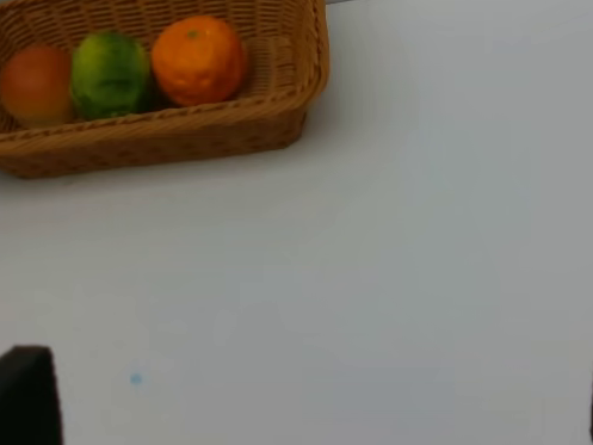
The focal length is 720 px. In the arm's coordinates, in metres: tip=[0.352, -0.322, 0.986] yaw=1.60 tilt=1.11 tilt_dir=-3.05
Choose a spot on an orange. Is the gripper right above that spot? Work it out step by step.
Orange: at (197, 60)
Going straight down, the gripper lands: below the image
Error right in the image ≈ -0.106 m
Error up in the image ≈ 0.370 m
Image right, in the arm's axes = (cos(yaw), sin(yaw)) = (cos(1.60), sin(1.60)) = (-0.029, 1.000)
Image up, in the arm's axes = (-sin(yaw), cos(yaw)) = (-1.000, -0.029)
Move = error right · image right + error up · image up = -0.106 · (-0.029, 1.000) + 0.370 · (-1.000, -0.029) = (-0.367, -0.117) m
Goal = tip + move = (0.352, -0.322) + (-0.367, -0.117) = (-0.015, -0.439) m
Length of the move = √((-0.367)² + (-0.117)²) = 0.385 m
Lined up (within 0.02 m)? 0.385 ≥ 0.02, so no
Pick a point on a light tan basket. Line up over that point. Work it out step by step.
Light tan basket: at (160, 134)
Going straight down, the gripper lands: below the image
Error right in the image ≈ -0.125 m
Error up in the image ≈ 0.297 m
Image right, in the arm's axes = (cos(yaw), sin(yaw)) = (cos(1.60), sin(1.60)) = (-0.029, 1.000)
Image up, in the arm's axes = (-sin(yaw), cos(yaw)) = (-1.000, -0.029)
Move = error right · image right + error up · image up = -0.125 · (-0.029, 1.000) + 0.297 · (-1.000, -0.029) = (-0.293, -0.134) m
Goal = tip + move = (0.352, -0.322) + (-0.293, -0.134) = (0.059, -0.456) m
Length of the move = √((-0.293)² + (-0.134)²) = 0.322 m
Already lined up (within 0.02 m)? 0.322 ≥ 0.02, so no
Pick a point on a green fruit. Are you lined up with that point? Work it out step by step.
Green fruit: at (109, 74)
Going straight down, the gripper lands: below the image
Error right in the image ≈ -0.166 m
Error up in the image ≈ 0.350 m
Image right, in the arm's axes = (cos(yaw), sin(yaw)) = (cos(1.60), sin(1.60)) = (-0.029, 1.000)
Image up, in the arm's axes = (-sin(yaw), cos(yaw)) = (-1.000, -0.029)
Move = error right · image right + error up · image up = -0.166 · (-0.029, 1.000) + 0.350 · (-1.000, -0.029) = (-0.345, -0.176) m
Goal = tip + move = (0.352, -0.322) + (-0.345, -0.176) = (0.007, -0.498) m
Length of the move = √((-0.345)² + (-0.176)²) = 0.387 m
Lined up (within 0.02 m)? 0.387 ≥ 0.02, so no
